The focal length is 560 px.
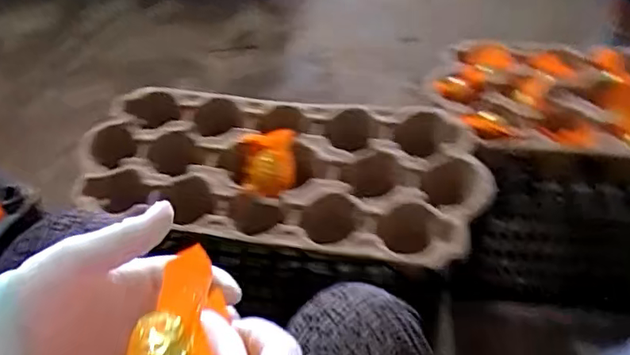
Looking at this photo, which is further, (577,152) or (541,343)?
(541,343)

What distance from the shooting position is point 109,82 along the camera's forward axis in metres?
1.578

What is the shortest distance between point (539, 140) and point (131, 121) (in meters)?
0.540

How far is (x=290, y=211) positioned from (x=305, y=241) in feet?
0.185

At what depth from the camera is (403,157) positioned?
0.681 metres

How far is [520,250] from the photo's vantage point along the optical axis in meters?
0.833

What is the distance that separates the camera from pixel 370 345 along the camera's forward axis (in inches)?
15.00

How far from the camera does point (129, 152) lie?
29.43 inches

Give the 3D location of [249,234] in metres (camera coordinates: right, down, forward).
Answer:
(-0.077, 0.067, 0.656)

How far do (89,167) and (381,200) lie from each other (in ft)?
1.269

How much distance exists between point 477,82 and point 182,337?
0.663 metres

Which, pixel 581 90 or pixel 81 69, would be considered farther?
pixel 81 69

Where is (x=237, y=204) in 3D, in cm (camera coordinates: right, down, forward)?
(-9.8, 3.4, 70.2)

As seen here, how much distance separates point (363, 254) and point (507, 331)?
43.5 centimetres

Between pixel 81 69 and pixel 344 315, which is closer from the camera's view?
pixel 344 315

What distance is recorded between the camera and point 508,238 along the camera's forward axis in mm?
820

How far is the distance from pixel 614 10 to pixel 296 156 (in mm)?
877

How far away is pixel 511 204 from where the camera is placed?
775mm

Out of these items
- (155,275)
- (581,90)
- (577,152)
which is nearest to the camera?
(155,275)

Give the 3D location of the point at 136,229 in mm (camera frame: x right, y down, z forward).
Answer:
(-106, 31, 331)

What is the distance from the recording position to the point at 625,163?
0.713m

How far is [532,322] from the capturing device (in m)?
0.911

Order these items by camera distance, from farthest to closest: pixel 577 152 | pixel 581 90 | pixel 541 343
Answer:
pixel 541 343 > pixel 581 90 > pixel 577 152
